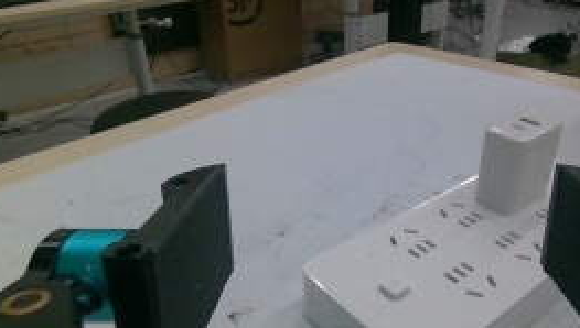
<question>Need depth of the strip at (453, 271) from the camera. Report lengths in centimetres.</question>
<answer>22.9</answer>
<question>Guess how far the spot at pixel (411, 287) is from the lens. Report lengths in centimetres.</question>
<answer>22.1</answer>
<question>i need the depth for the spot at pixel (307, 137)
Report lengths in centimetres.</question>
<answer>45.0</answer>
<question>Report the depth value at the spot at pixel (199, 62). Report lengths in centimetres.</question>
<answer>283.1</answer>
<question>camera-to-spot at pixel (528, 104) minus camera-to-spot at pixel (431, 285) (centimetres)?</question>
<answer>28.0</answer>
